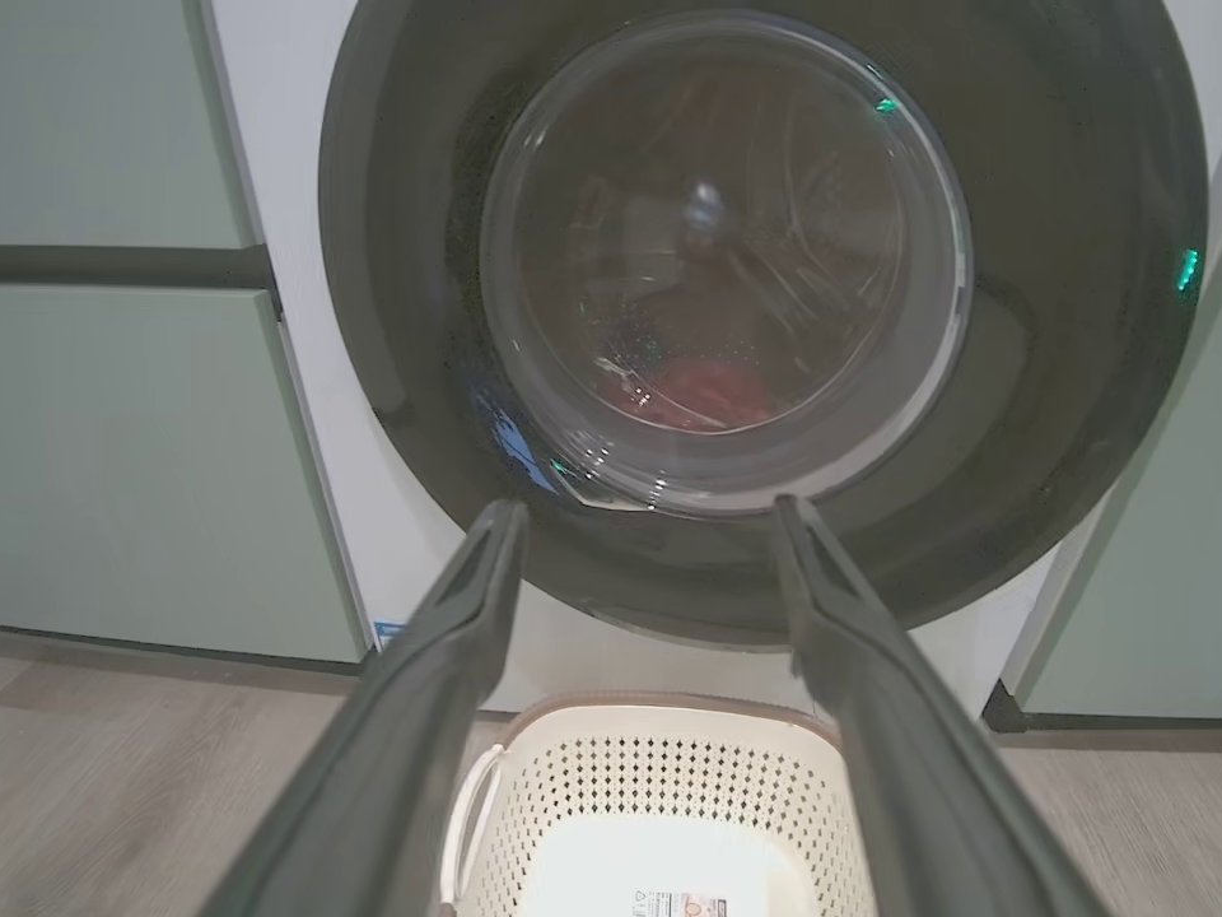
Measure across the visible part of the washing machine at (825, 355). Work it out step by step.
True size: about 55.9 cm
Endpoints: (290, 355), (1180, 355)
Apparent size = 1180 - 290 = 890 px
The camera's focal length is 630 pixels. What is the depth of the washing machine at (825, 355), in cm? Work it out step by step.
Distance from the camera = focal length * true size / apparent size = 630 * 55.9 / 890 = 39.6 cm
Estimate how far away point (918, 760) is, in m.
0.06
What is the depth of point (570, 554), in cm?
48.9
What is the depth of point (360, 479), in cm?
51.6
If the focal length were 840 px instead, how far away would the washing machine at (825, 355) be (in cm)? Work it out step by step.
Distance from the camera = focal length * true size / apparent size = 840 * 55.9 / 890 = 52.8 cm
